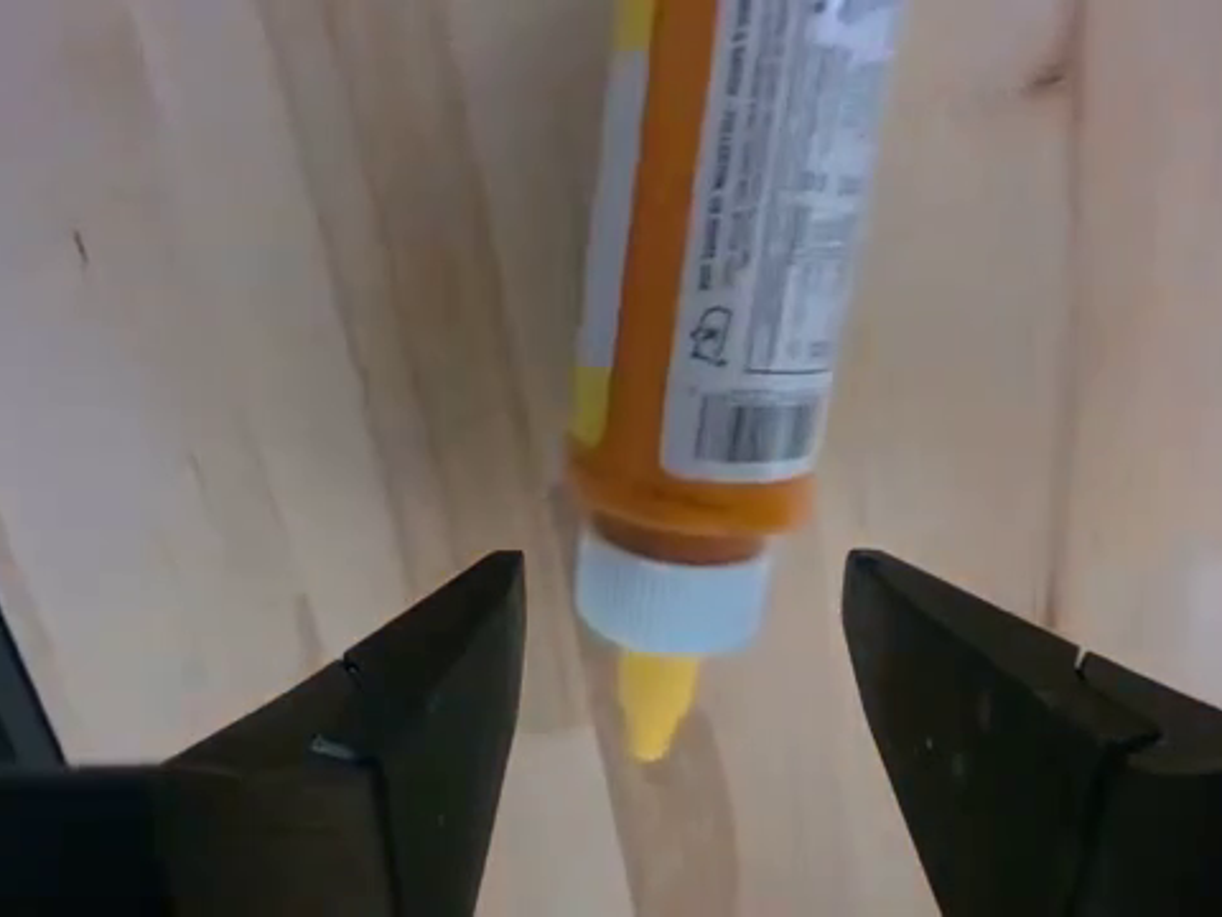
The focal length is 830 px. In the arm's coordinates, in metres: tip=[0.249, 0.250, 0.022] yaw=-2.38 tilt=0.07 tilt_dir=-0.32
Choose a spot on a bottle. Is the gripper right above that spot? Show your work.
Bottle: pixel (744, 85)
Spot straight below the gripper: (705, 601)
Offset right in the image ~ 0.002 m
Offset up in the image ~ 0.062 m
Image right, in the arm's axes = (cos(yaw), sin(yaw)) = (cos(-2.38), sin(-2.38)) = (-0.724, -0.690)
Image up, in the arm's axes = (-sin(yaw), cos(yaw)) = (0.690, -0.724)
Move = offset right * image right + offset up * image up = 0.002 * (-0.724, -0.690) + 0.062 * (0.690, -0.724) = (0.041, -0.046) m
Goal = tip + move = (0.249, 0.250) + (0.041, -0.046) = (0.290, 0.204) m
Distance to move = sqrt(0.041**2 + (-0.046)**2) = 0.062 m
Lined up (within 0.02 m)? 0.062 >= 0.02, so no
